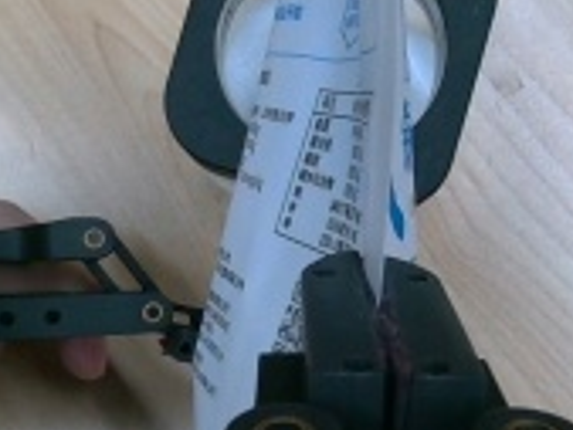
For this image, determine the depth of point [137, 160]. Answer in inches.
10.6
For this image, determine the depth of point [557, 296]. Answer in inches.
10.1
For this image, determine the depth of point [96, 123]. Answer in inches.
10.7
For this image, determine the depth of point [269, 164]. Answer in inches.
5.8
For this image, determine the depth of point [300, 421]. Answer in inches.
2.9
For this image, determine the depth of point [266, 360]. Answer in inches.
3.7
